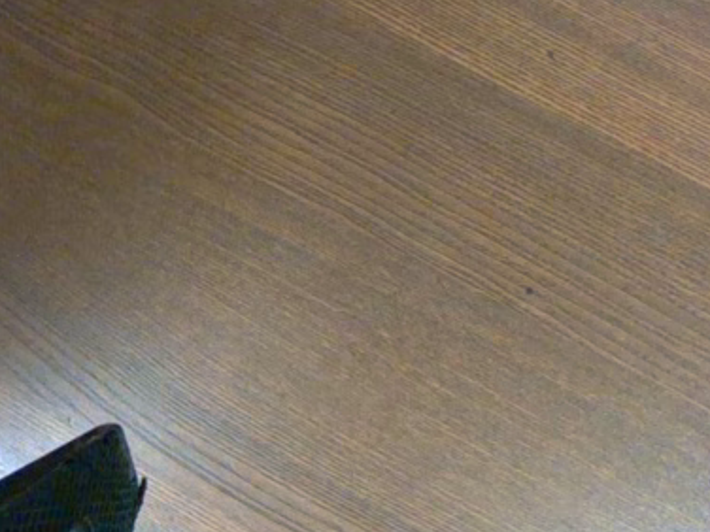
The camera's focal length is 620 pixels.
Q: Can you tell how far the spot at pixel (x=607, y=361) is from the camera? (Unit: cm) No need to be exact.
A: About 31 cm
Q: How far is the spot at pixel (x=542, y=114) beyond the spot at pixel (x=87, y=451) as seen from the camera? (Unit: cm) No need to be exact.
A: About 23 cm
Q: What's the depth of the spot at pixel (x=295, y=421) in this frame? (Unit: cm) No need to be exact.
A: About 35 cm
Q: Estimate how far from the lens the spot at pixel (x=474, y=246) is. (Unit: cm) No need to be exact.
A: About 33 cm
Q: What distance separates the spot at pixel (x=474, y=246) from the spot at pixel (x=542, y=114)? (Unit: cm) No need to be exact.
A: About 8 cm
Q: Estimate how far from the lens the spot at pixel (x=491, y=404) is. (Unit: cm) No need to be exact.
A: About 33 cm
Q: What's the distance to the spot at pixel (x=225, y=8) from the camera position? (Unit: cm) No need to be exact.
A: About 36 cm
